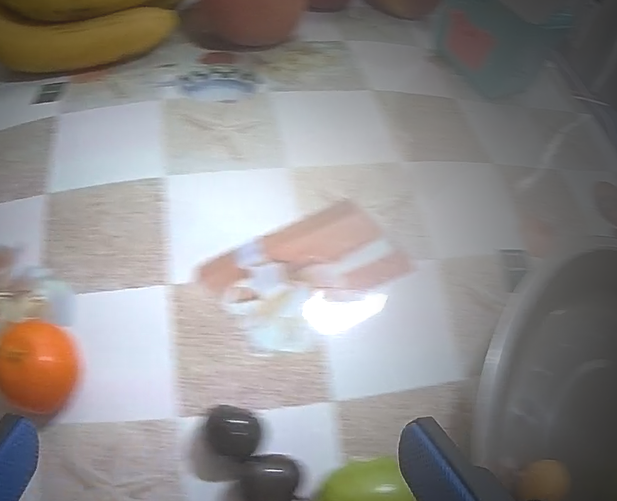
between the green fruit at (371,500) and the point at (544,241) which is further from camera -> point at (544,241)
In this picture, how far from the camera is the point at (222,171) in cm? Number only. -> 22.7
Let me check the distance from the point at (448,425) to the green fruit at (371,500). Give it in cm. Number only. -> 6.4
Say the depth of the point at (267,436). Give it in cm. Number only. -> 17.0
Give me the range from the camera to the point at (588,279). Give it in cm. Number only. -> 21.4
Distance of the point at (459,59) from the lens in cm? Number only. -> 29.7
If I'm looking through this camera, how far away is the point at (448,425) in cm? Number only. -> 18.4
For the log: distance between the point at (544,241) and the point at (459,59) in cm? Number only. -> 15.0
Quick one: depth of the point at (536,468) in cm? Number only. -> 16.4
